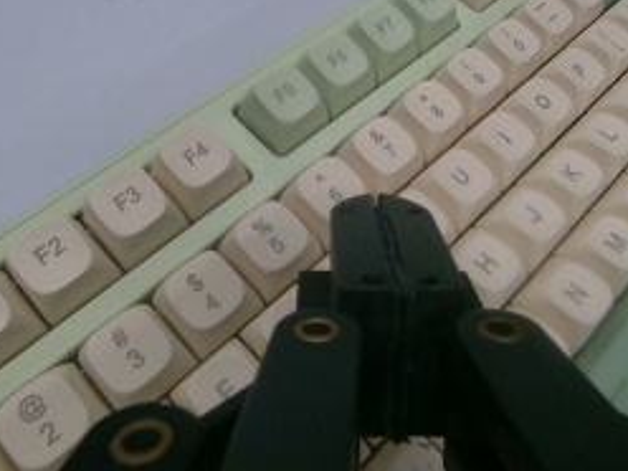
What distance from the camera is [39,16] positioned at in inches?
7.95

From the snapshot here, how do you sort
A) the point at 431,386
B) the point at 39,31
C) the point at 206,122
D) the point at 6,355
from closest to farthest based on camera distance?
1. the point at 431,386
2. the point at 6,355
3. the point at 206,122
4. the point at 39,31

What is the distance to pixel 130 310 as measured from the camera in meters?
0.113

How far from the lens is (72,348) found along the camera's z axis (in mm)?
116

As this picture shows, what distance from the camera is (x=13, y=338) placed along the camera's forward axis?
0.112m

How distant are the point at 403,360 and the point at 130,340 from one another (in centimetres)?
6.0

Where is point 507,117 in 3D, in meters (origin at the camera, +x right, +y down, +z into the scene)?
(0.053, -0.032, 0.148)

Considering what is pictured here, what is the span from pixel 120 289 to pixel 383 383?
6.9 cm

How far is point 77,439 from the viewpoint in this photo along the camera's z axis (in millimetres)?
103

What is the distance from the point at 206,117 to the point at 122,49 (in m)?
0.075

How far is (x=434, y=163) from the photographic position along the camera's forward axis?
0.461 feet

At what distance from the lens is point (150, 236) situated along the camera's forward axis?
124mm

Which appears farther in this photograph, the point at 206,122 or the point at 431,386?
the point at 206,122

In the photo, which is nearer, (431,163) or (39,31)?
(431,163)

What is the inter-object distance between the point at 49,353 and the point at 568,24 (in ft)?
0.552

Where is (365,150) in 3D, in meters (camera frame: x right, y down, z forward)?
(0.013, -0.021, 0.136)

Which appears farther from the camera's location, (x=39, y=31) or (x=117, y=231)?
(x=39, y=31)

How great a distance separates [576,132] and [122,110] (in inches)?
5.57

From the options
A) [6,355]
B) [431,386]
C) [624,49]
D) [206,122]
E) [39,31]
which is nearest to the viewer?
[431,386]

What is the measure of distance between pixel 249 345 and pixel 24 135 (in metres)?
0.114

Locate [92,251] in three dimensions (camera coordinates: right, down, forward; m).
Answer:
(-0.047, 0.003, 0.117)

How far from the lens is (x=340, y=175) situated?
13.2 centimetres

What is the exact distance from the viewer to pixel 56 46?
0.195 meters
